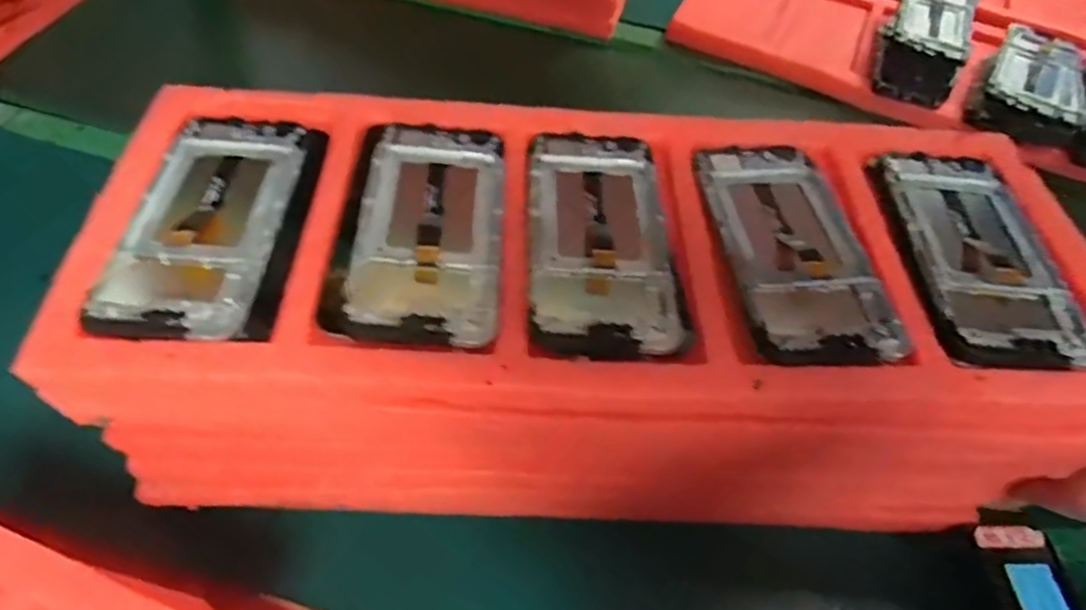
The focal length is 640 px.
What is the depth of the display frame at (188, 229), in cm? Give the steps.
Edge pixels: (236, 120), (169, 339)
Actual size ≈ 12.2 cm
Size in the image = sqrt((236 - 169)^2 + (339 - 120)^2) = 229 px
Distance = focal length * actual size / size in the image = 640 * 12.2 / 229 = 34.1 cm
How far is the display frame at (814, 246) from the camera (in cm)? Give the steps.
Edge pixels: (764, 149), (839, 364)
Actual size ≈ 12.6 cm
Size in the image = sqrt((839 - 764)^2 + (364 - 149)^2) = 228 px
Distance = focal length * actual size / size in the image = 640 * 12.6 / 228 = 35.4 cm
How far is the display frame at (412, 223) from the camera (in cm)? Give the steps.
Edge pixels: (412, 127), (412, 343)
Actual size ≈ 11.7 cm
Size in the image = 343 - 127 = 216 px
Distance = focal length * actual size / size in the image = 640 * 11.7 / 216 = 34.7 cm
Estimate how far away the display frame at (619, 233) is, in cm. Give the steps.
Edge pixels: (609, 138), (609, 358)
Actual size ≈ 12.0 cm
Size in the image = 358 - 138 = 220 px
Distance = focal length * actual size / size in the image = 640 * 12.0 / 220 = 34.9 cm
